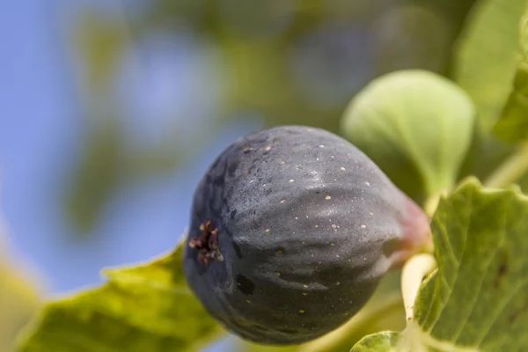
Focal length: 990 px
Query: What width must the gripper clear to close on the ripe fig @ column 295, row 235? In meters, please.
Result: 0.04 m.
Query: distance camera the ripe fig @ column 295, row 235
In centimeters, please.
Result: 20 cm.
